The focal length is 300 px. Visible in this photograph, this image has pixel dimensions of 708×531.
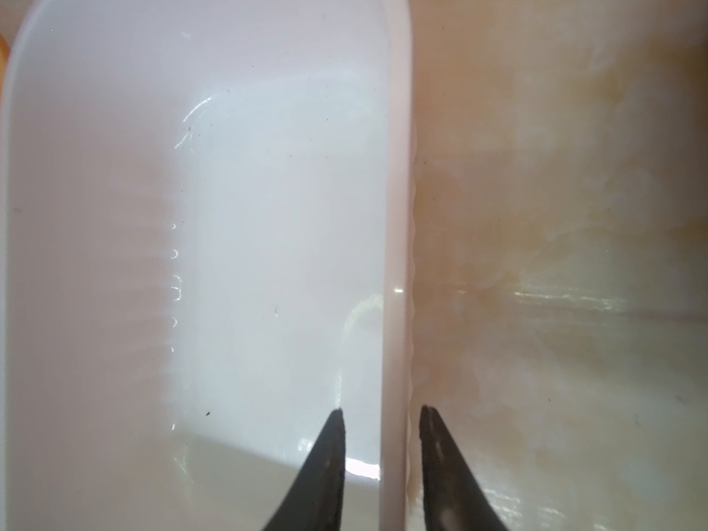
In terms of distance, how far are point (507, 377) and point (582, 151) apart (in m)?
0.084

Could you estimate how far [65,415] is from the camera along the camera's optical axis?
0.148m

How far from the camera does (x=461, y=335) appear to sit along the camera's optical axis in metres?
0.120

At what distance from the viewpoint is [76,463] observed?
0.151m

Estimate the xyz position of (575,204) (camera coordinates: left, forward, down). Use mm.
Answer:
(-82, 103, -21)

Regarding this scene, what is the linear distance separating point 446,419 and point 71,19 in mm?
207

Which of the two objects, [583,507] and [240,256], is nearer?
[583,507]

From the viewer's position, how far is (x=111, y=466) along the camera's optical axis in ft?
0.530

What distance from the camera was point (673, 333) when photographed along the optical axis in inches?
3.68

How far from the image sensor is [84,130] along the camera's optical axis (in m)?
0.143

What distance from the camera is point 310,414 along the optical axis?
15.2 cm

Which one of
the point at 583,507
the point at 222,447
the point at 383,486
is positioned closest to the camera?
the point at 383,486

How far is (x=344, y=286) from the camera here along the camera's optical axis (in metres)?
0.142

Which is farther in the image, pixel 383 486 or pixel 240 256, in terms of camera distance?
pixel 240 256

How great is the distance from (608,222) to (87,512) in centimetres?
24.7

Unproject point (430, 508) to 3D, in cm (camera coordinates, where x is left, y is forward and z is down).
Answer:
(-1.8, 7.0, 5.3)

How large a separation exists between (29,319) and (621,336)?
0.231 m

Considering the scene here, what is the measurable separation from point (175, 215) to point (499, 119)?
17.2 centimetres

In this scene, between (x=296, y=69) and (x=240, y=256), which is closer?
(x=296, y=69)

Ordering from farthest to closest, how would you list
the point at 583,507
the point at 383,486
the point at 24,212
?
the point at 24,212, the point at 583,507, the point at 383,486

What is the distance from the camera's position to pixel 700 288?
0.090m

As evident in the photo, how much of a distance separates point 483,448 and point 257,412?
112 mm

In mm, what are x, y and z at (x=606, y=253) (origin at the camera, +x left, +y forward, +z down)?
(-91, 100, -4)
